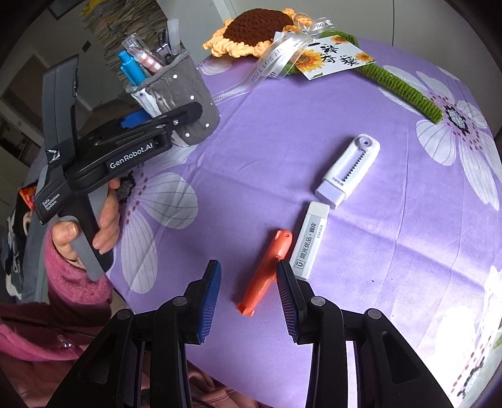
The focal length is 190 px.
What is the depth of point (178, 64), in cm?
12.5
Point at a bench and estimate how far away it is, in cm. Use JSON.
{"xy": [360, 104], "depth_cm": 16.7}
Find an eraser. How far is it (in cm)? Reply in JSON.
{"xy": [309, 242], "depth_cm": 12.8}
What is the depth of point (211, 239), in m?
0.16
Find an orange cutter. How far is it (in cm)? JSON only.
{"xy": [266, 273], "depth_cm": 12.8}
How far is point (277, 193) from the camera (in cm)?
15.6
